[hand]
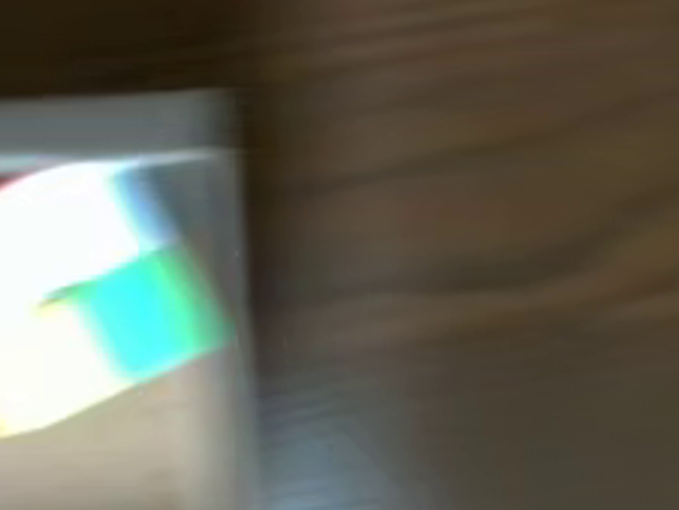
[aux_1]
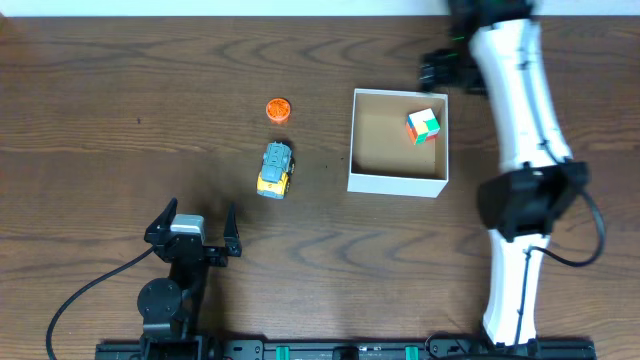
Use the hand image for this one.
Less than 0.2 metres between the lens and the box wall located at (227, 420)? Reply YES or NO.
NO.
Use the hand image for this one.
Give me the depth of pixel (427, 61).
0.26 metres.
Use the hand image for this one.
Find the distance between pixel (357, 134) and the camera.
0.26 metres.
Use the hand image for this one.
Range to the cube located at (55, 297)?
0.21 metres.
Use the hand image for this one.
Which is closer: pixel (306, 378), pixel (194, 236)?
Pixel (194, 236).
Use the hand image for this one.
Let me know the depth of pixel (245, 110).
0.25 metres.
